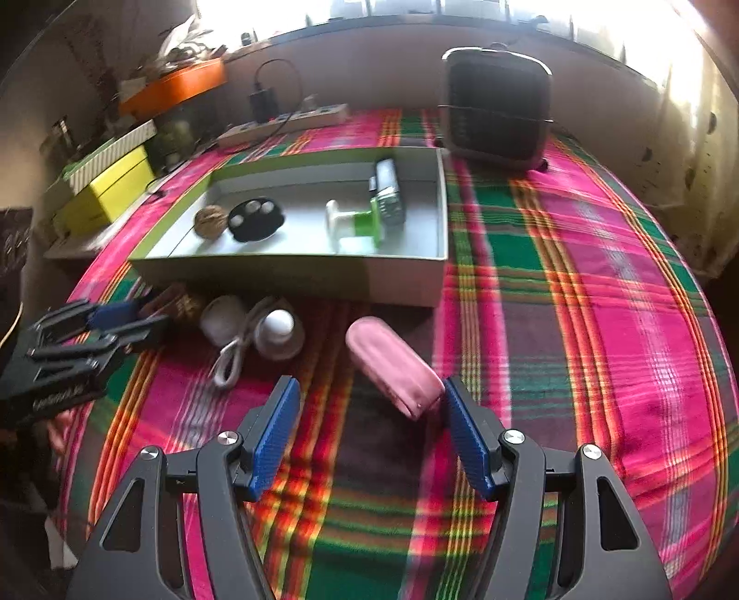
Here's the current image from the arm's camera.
Q1. In a selfie-style mirrored version of this photo, is the grey heater on the left side?
Options: yes | no
A1. yes

Q2. Considering only the grey heater and the pink pouch, is the pink pouch in the background or the foreground?
Options: the foreground | the background
A2. the foreground

Q3. Which way should the grey heater slide to reach the nearer side edge of the photo, right or left?
Options: right | left
A3. right

Q4. Would the plaid cloth at (577, 323) be cut away before the middle if you cropped the photo bit by bit from its left side?
Options: no | yes
A4. no

Q5. With only the camera's flash as light, would the pink pouch receive less flash light than the grey heater?
Options: yes | no
A5. no

